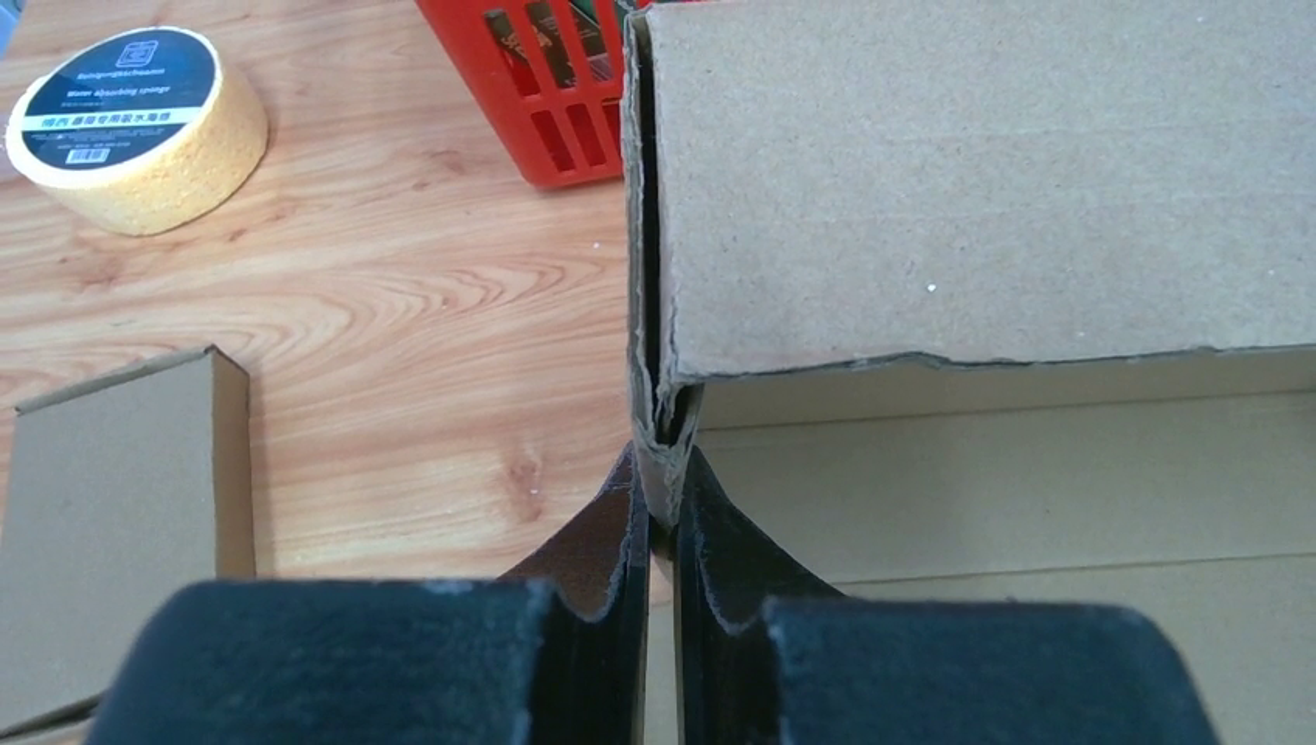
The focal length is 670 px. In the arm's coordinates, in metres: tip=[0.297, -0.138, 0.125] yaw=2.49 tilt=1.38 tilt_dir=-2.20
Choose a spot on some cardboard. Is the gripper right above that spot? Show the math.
Cardboard: pixel (129, 466)
Going straight down, the gripper lands at: (695, 566)
Offset right in the picture ~ -0.217 m
Offset up in the picture ~ 0.033 m
Picture right, in the arm's axes = (cos(yaw), sin(yaw)) = (cos(2.49), sin(2.49)) = (-0.795, 0.606)
Picture up, in the arm's axes = (-sin(yaw), cos(yaw)) = (-0.606, -0.795)
Move = offset right * picture right + offset up * picture up = -0.217 * (-0.795, 0.606) + 0.033 * (-0.606, -0.795) = (0.153, -0.158) m
Target = tip + move = (0.297, -0.138) + (0.153, -0.158) = (0.450, -0.296) m
Distance to move = sqrt(0.153**2 + (-0.158)**2) = 0.220 m
Lined up (within 0.02 m)? 0.220 >= 0.02, so no
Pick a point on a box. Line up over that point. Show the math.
Box: pixel (970, 200)
Going straight down, the gripper lands at: (695, 566)
Offset right in the picture ~ 0.047 m
Offset up in the picture ~ 0.007 m
Picture right, in the arm's axes = (cos(yaw), sin(yaw)) = (cos(2.49), sin(2.49)) = (-0.795, 0.606)
Picture up, in the arm's axes = (-sin(yaw), cos(yaw)) = (-0.606, -0.795)
Move = offset right * picture right + offset up * picture up = 0.047 * (-0.795, 0.606) + 0.007 * (-0.606, -0.795) = (-0.042, 0.023) m
Target = tip + move = (0.297, -0.138) + (-0.042, 0.023) = (0.255, -0.115) m
Distance to move = sqrt((-0.042)**2 + 0.023**2) = 0.048 m
Lined up before the move (within 0.02 m)? 0.048 >= 0.02, so no
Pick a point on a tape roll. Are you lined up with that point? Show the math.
Tape roll: pixel (138, 128)
Going straight down, the gripper lands at: (695, 566)
Offset right in the picture ~ -0.264 m
Offset up in the picture ~ 0.200 m
Picture right, in the arm's axes = (cos(yaw), sin(yaw)) = (cos(2.49), sin(2.49)) = (-0.795, 0.606)
Picture up, in the arm's axes = (-sin(yaw), cos(yaw)) = (-0.606, -0.795)
Move = offset right * picture right + offset up * picture up = -0.264 * (-0.795, 0.606) + 0.200 * (-0.606, -0.795) = (0.089, -0.319) m
Target = tip + move = (0.297, -0.138) + (0.089, -0.319) = (0.386, -0.457) m
Distance to move = sqrt(0.089**2 + (-0.319)**2) = 0.331 m
Lined up (within 0.02 m)? 0.331 >= 0.02, so no
